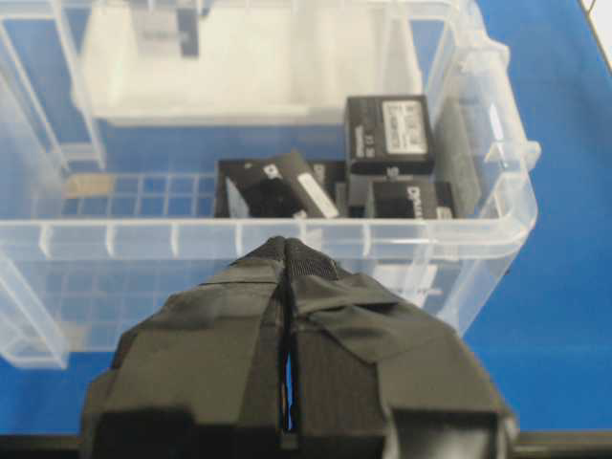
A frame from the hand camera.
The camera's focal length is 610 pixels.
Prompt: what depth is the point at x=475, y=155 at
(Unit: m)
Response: Its depth is about 0.336 m.

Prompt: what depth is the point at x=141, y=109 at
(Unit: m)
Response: Its depth is about 0.456 m.

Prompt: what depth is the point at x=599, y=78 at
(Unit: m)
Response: Its depth is about 0.548 m.

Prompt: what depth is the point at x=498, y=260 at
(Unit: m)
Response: Its depth is about 0.300 m.

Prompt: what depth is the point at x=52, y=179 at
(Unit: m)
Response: Its depth is about 0.439 m.

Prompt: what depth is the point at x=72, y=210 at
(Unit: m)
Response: Its depth is about 0.444 m.

